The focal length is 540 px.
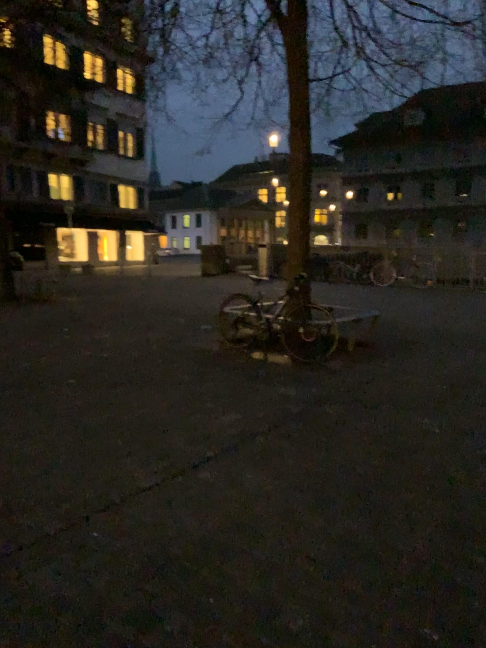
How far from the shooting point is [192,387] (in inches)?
192

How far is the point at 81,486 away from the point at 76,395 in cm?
179

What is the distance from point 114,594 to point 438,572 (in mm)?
1305

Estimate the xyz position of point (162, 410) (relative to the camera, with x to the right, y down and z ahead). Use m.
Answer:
(-0.63, 0.73, 4.25)

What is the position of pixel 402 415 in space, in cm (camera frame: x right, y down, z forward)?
(125, 77, 421)

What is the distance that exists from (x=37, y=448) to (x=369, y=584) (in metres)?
2.23

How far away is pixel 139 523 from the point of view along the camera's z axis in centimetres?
254

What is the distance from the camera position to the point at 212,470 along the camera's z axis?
316 cm

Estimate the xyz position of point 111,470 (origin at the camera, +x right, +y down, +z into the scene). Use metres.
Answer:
(-0.75, 0.89, 3.11)

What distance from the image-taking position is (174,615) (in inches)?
75.1

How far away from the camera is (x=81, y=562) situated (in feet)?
7.31

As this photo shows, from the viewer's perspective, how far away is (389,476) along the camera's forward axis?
3141 mm

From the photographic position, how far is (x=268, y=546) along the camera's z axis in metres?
2.38

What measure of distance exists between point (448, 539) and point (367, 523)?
0.37m

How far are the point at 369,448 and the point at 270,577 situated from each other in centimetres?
159

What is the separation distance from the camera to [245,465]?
3.25 meters

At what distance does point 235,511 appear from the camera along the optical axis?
268 centimetres
